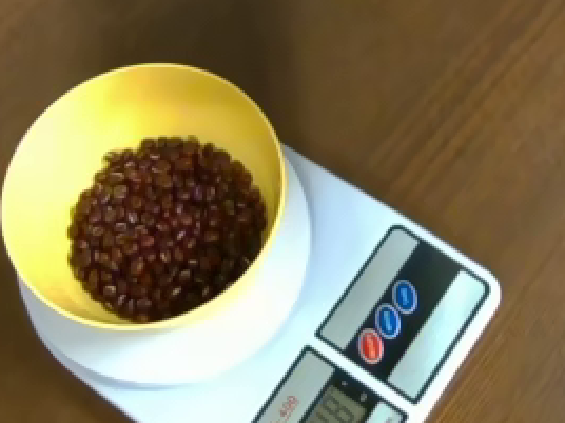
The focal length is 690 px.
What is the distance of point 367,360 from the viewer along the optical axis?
310mm

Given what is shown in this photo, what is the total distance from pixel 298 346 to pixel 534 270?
125mm

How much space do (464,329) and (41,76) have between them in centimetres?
28.6

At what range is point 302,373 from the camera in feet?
1.01

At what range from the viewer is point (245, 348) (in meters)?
0.30

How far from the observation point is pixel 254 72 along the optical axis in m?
0.41

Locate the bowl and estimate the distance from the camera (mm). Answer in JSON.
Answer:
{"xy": [64, 148], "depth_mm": 316}

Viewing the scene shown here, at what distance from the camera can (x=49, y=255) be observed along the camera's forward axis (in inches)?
11.97

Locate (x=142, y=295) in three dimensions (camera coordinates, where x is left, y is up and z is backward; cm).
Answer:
(6.2, -3.8, -30.2)

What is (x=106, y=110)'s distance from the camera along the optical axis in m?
0.32

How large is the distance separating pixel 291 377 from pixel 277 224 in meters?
0.08

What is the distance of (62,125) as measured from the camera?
0.31m

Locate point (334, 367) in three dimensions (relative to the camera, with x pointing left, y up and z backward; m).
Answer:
(-0.024, -0.072, -0.309)

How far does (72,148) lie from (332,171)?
0.13 metres

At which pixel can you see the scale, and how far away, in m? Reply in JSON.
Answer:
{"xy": [334, 232], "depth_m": 0.333}

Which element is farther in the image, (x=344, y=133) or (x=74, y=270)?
(x=344, y=133)

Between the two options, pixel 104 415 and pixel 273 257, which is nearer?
pixel 273 257

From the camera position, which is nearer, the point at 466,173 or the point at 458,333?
the point at 458,333

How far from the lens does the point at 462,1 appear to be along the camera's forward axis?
40.9 cm
